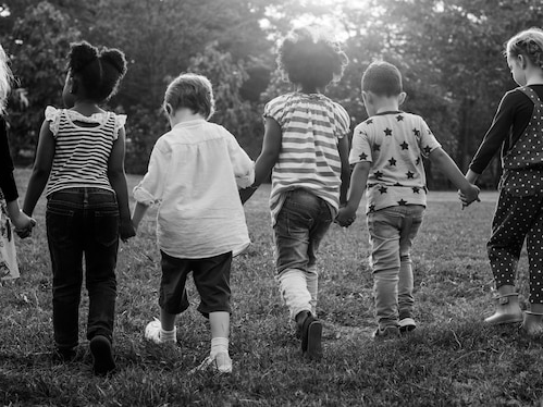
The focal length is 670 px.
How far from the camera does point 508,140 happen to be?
13.9 ft

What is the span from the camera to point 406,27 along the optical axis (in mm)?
28056

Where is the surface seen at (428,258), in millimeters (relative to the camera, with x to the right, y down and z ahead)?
(1615, 566, 6951)

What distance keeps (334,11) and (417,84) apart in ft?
19.8

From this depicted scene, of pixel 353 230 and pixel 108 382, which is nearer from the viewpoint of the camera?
pixel 108 382

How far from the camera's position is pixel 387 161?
4060 millimetres

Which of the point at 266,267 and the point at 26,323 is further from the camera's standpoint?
the point at 266,267

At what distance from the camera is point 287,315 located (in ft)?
15.3

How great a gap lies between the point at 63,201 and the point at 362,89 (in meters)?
1.94

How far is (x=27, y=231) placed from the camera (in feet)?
11.3

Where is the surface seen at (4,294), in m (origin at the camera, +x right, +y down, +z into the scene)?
(-1.94, 0.66, 4.91)

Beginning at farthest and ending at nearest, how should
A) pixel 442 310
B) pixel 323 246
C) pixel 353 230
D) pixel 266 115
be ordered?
pixel 353 230 → pixel 323 246 → pixel 442 310 → pixel 266 115

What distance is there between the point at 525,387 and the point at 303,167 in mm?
1584

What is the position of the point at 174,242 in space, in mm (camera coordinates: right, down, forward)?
(-494, 197, 3445)

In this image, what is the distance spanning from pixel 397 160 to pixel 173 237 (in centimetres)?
147

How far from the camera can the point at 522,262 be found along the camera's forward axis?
6.76 meters

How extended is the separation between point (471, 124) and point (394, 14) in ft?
21.0

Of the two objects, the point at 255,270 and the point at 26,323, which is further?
the point at 255,270

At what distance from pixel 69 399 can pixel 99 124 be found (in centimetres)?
135

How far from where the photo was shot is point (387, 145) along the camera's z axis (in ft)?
13.3

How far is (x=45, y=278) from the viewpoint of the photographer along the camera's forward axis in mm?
5468

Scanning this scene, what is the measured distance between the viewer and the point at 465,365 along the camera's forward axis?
138 inches

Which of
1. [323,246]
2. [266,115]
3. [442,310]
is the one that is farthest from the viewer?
[323,246]
